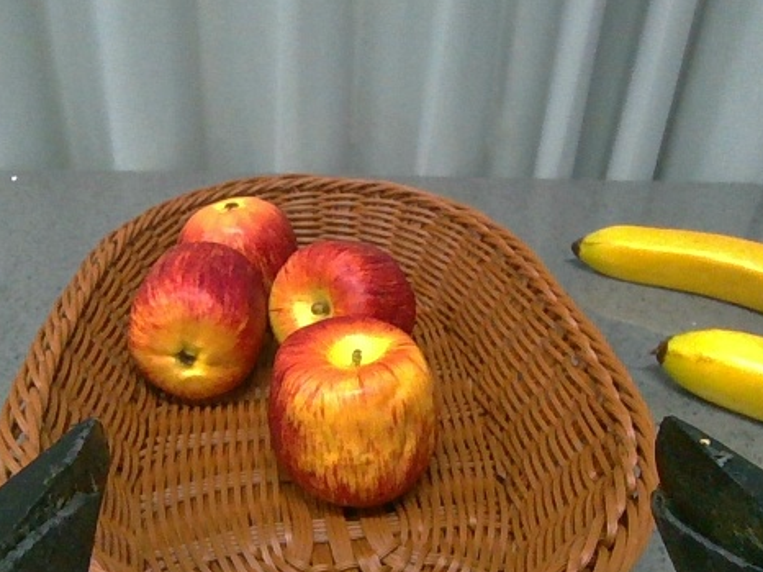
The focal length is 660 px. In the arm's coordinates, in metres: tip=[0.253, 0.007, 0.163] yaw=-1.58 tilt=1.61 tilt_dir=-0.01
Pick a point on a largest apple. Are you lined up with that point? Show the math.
Largest apple: pixel (349, 410)
Spot straight below the gripper: below the image
Error right in the image ≈ 0.007 m
Error up in the image ≈ 0.111 m
Image right, in the arm's axes = (cos(yaw), sin(yaw)) = (cos(-1.58), sin(-1.58)) = (-0.009, -1.000)
Image up, in the arm's axes = (-sin(yaw), cos(yaw)) = (1.000, -0.009)
Move = error right × image right + error up × image up = 0.007 × (-0.009, -1.000) + 0.111 × (1.000, -0.009) = (0.111, -0.008) m
New position = tip + move = (0.253, 0.007) + (0.111, -0.008) = (0.364, -0.001) m
Distance to move = √(0.111² + (-0.008)²) = 0.111 m
Lined up (within 0.02 m)? 0.111 ≥ 0.02, so no
